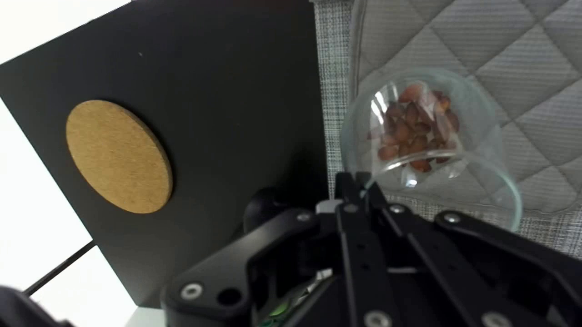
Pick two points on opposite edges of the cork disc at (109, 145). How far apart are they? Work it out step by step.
Real size ≈ 18.3 cm
Edge pixels: (76, 106), (162, 206)
Size in pixels = √((162 - 76)² + (206 - 106)²) = 132 px
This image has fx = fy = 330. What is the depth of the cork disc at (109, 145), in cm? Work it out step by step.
Depth = focal length × real size / size in pixels = 330 × 18.3 / 132 = 45.8 cm
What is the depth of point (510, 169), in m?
0.298
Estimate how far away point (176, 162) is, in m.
0.458
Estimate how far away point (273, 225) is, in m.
0.118
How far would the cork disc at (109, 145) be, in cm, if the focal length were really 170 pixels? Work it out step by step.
Depth = focal length × real size / size in pixels = 170 × 18.3 / 132 = 23.6 cm
